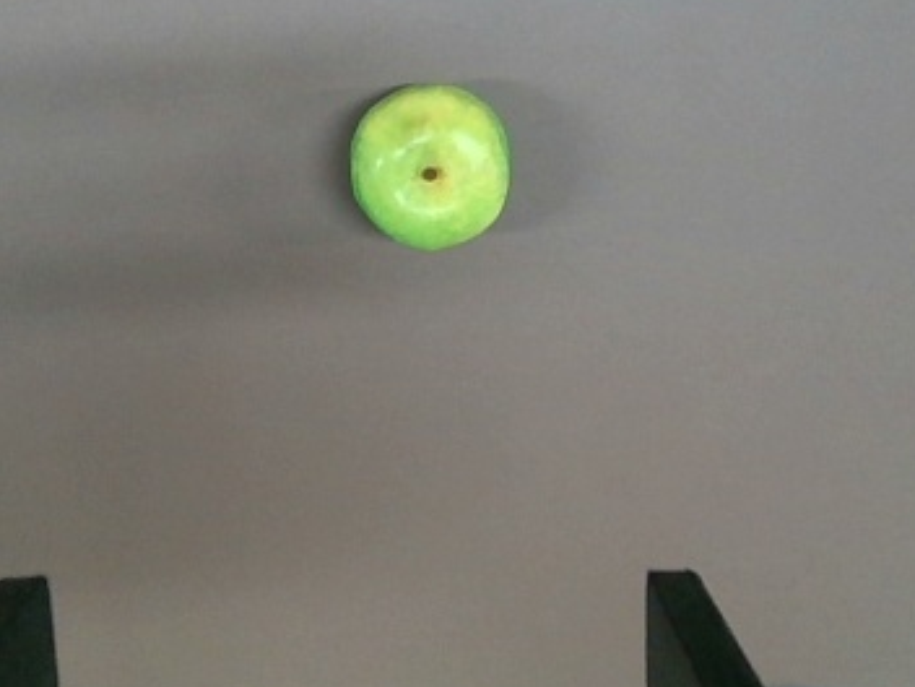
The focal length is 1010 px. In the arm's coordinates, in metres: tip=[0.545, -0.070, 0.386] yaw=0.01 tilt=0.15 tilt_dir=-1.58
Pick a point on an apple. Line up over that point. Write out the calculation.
Apple: at (430, 144)
Spot straight below the gripper: (388, 173)
Offset right in the picture ~ 0.020 m
Offset up in the picture ~ 0.013 m
Picture right, in the arm's axes = (cos(yaw), sin(yaw)) = (cos(0.01), sin(0.01)) = (1.000, 0.010)
Picture up, in the arm's axes = (-sin(yaw), cos(yaw)) = (-0.010, 1.000)
Move = offset right * picture right + offset up * picture up = 0.020 * (1.000, 0.010) + 0.013 * (-0.010, 1.000) = (0.020, 0.013) m
Target = tip + move = (0.545, -0.070) + (0.020, 0.013) = (0.565, -0.057) m
Length of the move = sqrt(0.020**2 + 0.013**2) = 0.024 m
Lined up before moving (within 0.02 m)? 0.024 >= 0.02, so no
